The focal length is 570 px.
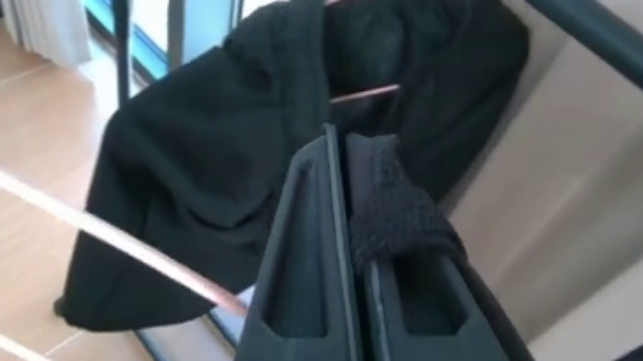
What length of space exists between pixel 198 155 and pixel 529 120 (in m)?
0.393

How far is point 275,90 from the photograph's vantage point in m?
0.444

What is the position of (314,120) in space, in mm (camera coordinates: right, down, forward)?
(-6, -48, 454)

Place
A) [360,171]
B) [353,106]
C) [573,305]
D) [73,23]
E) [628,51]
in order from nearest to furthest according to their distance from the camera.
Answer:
1. [360,171]
2. [628,51]
3. [353,106]
4. [573,305]
5. [73,23]

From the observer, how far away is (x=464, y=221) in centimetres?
83.5

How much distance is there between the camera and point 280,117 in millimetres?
458

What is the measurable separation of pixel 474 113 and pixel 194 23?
34.41 inches

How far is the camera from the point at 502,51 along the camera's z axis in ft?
1.821

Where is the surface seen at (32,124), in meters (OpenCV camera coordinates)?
(-0.798, -0.156, 1.548)

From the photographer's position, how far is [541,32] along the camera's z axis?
587mm

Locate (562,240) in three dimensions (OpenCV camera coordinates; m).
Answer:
(0.299, 0.074, 0.719)

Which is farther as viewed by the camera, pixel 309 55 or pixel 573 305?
pixel 573 305

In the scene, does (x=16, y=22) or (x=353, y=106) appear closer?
(x=353, y=106)

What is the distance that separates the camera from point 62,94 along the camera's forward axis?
163.1 centimetres

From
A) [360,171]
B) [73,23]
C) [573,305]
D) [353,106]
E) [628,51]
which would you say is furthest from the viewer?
[73,23]

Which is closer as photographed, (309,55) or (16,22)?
(309,55)

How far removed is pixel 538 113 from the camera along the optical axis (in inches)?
25.69

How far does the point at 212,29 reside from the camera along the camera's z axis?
52.78 inches

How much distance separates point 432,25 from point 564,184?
0.280 m

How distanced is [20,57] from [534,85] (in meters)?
1.560

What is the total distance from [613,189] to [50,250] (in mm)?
1201

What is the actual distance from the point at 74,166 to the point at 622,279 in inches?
51.79

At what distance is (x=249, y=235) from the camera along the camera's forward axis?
0.519m
